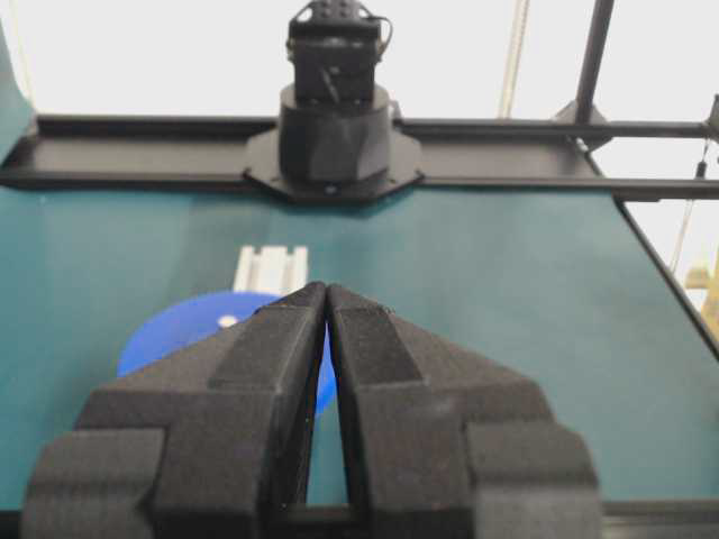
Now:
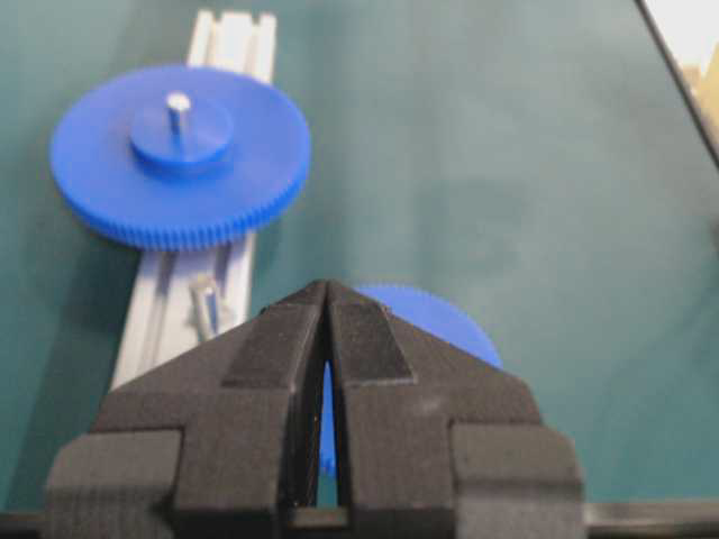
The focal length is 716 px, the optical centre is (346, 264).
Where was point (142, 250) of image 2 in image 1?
hidden
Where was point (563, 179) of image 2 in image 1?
[573, 375]
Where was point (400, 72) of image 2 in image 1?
[418, 288]
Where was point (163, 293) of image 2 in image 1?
hidden
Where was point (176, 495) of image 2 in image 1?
on the gripper
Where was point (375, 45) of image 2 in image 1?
[395, 267]
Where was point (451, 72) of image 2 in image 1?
[463, 286]
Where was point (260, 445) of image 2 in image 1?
on the gripper
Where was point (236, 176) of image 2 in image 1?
hidden
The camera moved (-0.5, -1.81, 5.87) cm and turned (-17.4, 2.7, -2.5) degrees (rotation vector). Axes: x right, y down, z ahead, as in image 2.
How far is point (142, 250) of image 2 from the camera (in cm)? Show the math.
In image 1: hidden, so can't triangulate
Depth by eye ≈ 45.5 cm
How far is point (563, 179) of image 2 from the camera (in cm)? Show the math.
In image 1: (573, 375)
Lens distortion: small
With the camera's turn undone = (573, 375) rotated by (17.4, -2.7, 2.5) degrees = (535, 165)
Parallax in x = 535 - 563 = -28 px
Pixels from centre = 535 - 346 = 189 px
Depth = (focal length × move right - pixels from centre × move ahead) / parallax = (716 × (-0.5) - 189 × 5.87) / (-28) = (-358 - 1109.43) / (-28) = -1467.43 / (-28) = 52.4 cm
